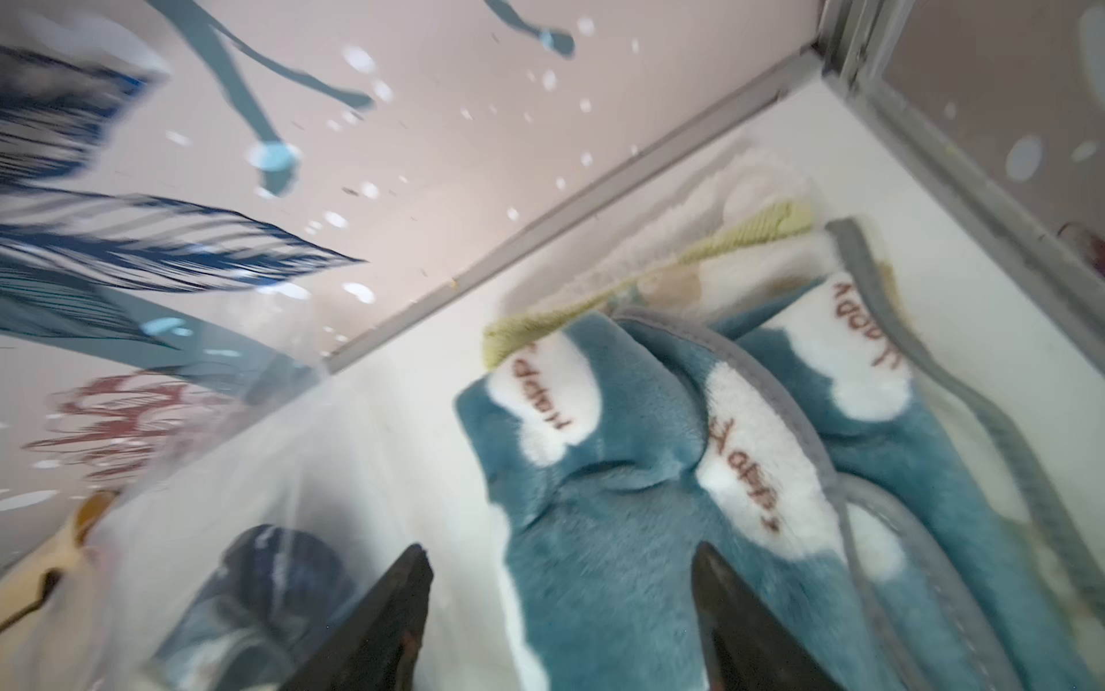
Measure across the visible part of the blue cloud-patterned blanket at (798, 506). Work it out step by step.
True span ≈ 18.2 cm
Edge pixels: (505, 554), (972, 479)
Apparent span = √((972 - 505)² + (554 - 479)²) = 473 px
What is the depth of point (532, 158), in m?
0.325
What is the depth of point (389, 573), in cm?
8.2
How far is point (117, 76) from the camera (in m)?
0.201
